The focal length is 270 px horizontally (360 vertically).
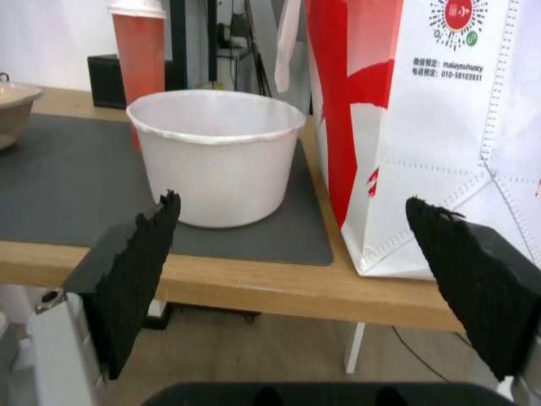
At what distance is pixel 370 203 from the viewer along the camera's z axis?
274 millimetres

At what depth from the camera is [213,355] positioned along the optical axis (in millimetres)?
1148

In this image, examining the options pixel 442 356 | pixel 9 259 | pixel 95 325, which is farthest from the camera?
pixel 442 356

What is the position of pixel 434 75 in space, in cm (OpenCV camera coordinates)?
(14.1, -8.3, 23.7)

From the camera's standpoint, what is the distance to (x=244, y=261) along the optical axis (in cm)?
30.3

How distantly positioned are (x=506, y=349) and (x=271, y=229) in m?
0.288

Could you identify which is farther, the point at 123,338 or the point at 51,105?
the point at 51,105

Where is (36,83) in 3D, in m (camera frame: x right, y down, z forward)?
(-0.758, -0.289, 0.870)

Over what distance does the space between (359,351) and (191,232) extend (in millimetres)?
1107

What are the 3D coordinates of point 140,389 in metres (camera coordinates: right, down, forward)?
(-0.494, 0.520, 1.018)

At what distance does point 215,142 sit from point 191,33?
111.7 cm

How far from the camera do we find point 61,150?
18.87 inches

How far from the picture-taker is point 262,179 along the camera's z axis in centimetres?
32.2

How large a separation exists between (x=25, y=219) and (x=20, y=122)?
0.686 feet

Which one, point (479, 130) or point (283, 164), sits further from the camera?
point (283, 164)

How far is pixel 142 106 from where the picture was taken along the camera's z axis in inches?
14.62

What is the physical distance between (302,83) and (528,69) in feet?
9.531

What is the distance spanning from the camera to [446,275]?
9.9 cm

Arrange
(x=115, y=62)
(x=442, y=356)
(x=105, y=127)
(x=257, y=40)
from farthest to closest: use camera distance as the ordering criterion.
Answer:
(x=257, y=40)
(x=442, y=356)
(x=115, y=62)
(x=105, y=127)

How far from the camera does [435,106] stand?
0.242m

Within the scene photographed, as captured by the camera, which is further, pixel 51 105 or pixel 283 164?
pixel 51 105

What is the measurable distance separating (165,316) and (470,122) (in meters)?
1.255

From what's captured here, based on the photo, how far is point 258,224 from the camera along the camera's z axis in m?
0.362
